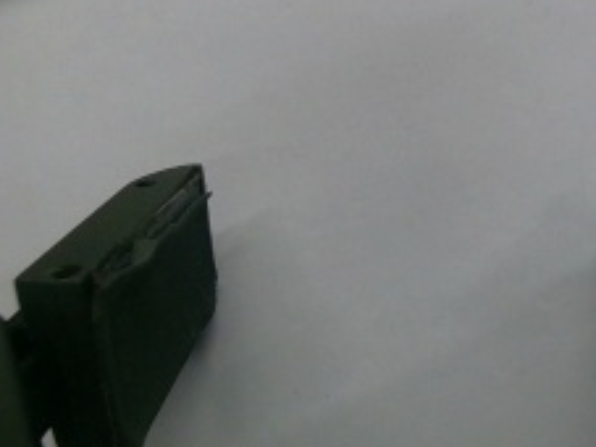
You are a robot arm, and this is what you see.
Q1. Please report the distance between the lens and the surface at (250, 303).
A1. 108 millimeters

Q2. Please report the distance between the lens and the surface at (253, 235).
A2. 113 millimeters

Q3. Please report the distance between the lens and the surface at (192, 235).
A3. 90 millimeters

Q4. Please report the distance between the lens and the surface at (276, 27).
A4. 133 millimeters

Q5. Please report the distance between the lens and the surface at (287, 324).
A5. 105 millimeters

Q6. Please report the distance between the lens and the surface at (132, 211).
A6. 82 millimeters

